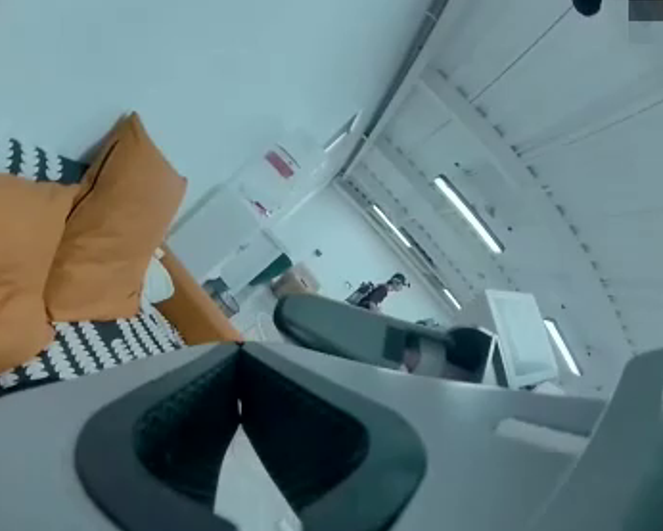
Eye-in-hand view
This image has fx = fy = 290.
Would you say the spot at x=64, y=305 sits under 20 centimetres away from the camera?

no

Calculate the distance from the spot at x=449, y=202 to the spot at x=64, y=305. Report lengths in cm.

504.5 centimetres

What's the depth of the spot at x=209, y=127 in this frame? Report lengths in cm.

93.3 centimetres

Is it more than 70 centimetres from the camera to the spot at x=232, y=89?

yes

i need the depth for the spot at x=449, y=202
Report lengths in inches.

186.1 inches

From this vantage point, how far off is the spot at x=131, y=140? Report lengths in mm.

545 millimetres

